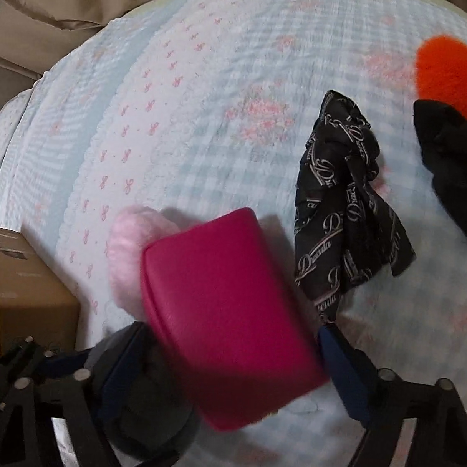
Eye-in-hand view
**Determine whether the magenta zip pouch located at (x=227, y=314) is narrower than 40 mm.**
No

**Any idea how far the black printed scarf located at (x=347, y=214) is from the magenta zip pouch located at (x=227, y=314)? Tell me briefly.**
Just about 65 mm.

